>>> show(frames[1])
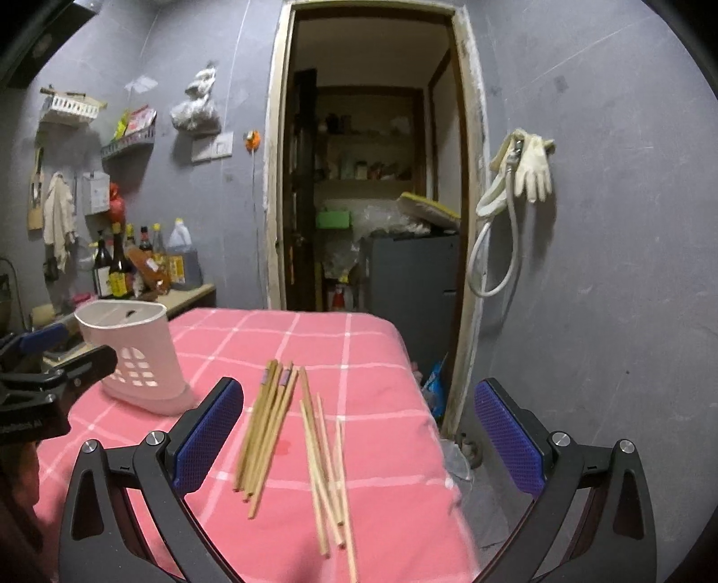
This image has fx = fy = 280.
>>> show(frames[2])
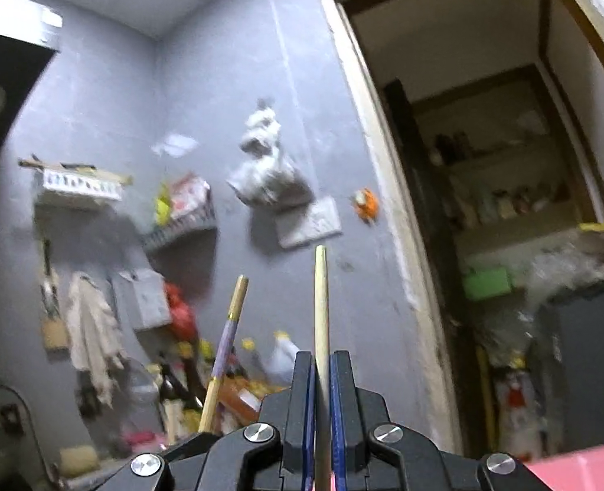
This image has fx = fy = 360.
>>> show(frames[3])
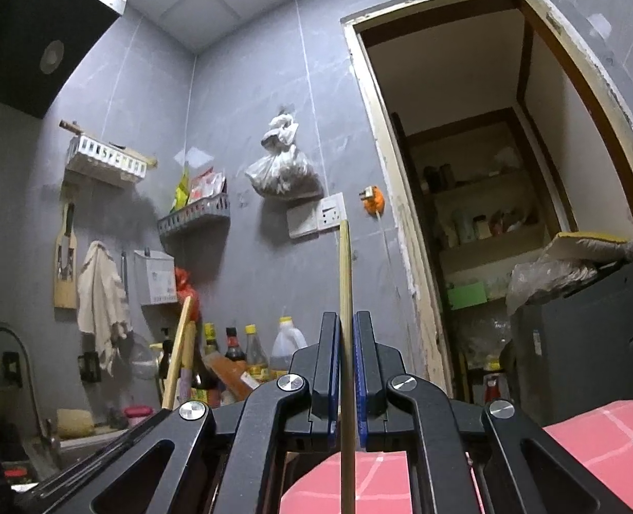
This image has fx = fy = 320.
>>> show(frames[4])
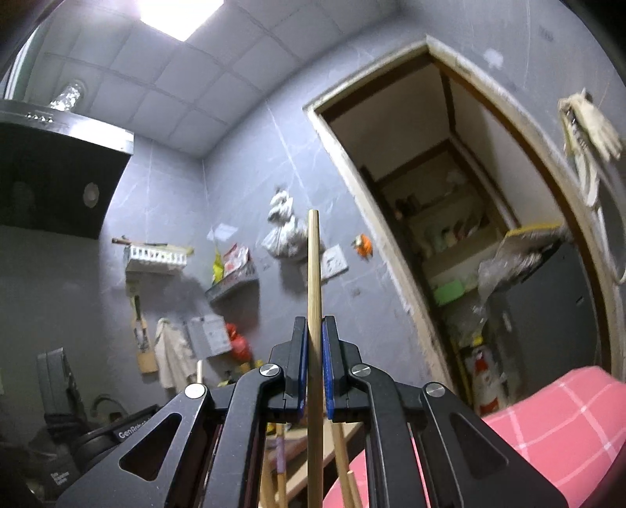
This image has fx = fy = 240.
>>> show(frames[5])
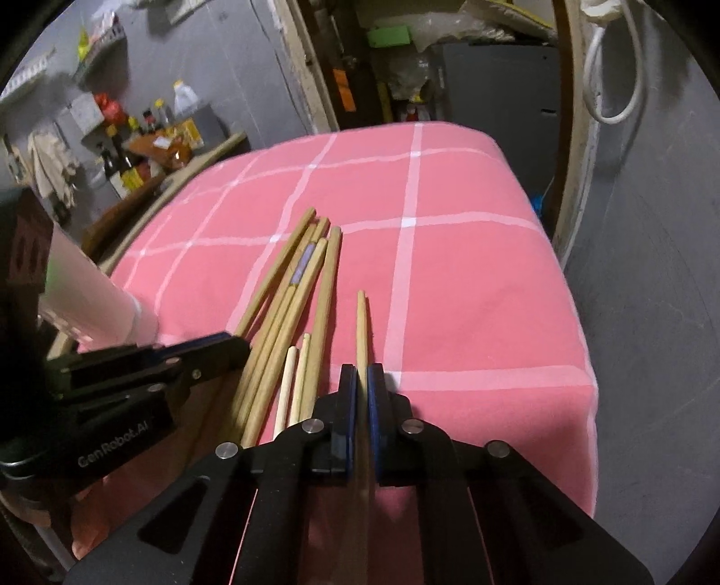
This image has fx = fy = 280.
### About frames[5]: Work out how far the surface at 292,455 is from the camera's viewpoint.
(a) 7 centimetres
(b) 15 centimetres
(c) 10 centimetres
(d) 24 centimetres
(a) 7 centimetres

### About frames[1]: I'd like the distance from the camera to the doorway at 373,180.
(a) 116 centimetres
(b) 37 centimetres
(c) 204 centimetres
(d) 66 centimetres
(c) 204 centimetres

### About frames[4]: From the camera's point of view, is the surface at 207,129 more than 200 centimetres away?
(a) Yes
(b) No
(b) No

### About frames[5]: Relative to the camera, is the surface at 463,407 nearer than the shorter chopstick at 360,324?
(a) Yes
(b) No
(a) Yes

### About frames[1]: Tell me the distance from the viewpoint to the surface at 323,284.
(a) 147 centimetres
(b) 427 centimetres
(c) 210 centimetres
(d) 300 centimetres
(c) 210 centimetres

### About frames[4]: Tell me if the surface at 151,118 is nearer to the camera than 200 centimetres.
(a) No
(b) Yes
(b) Yes

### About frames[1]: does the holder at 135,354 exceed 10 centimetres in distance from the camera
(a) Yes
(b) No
(a) Yes

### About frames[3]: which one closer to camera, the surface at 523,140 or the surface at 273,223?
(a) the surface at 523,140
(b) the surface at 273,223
(b) the surface at 273,223

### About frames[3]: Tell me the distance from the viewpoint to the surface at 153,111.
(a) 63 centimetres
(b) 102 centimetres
(b) 102 centimetres

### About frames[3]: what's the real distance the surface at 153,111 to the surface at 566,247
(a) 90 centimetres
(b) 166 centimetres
(b) 166 centimetres

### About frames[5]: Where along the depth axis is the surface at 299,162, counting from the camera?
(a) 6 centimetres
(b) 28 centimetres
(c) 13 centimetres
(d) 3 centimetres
(b) 28 centimetres

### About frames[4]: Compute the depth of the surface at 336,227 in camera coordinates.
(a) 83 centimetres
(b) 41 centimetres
(a) 83 centimetres

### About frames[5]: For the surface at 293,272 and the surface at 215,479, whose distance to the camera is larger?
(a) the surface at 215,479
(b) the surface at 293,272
(b) the surface at 293,272

